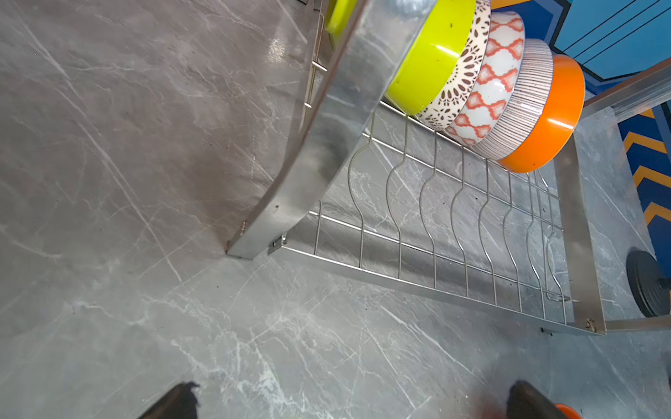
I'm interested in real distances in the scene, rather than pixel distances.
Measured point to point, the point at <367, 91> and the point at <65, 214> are 0.205 metres apart.
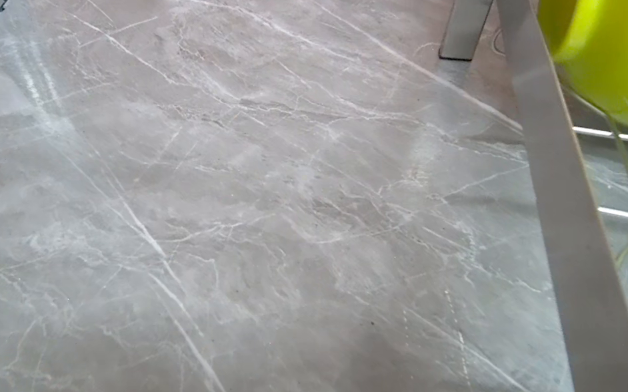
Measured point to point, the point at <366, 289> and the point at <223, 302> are 0.061 metres apart.
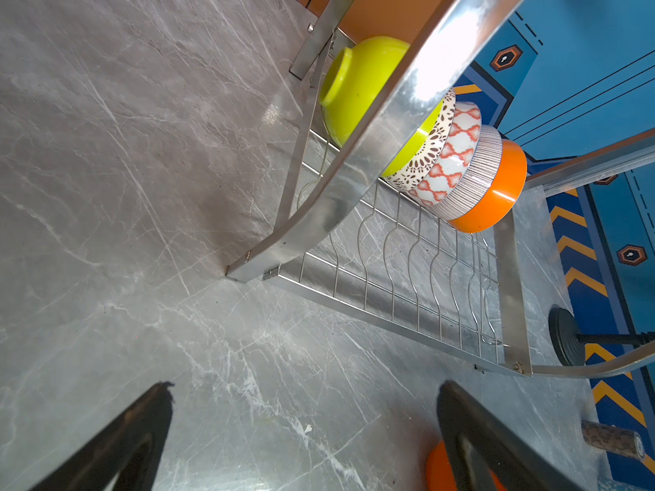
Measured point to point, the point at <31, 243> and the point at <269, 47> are 0.314 metres apart.
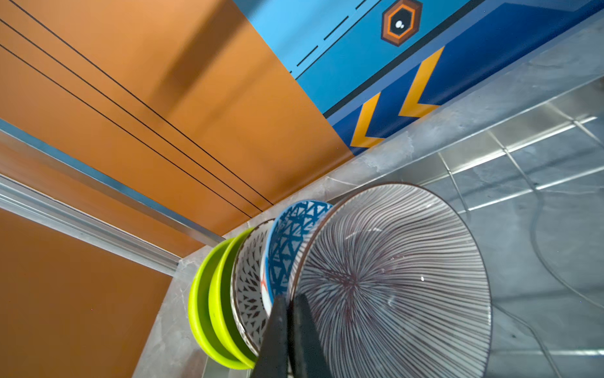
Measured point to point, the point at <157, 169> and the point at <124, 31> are 0.226 metres apart.
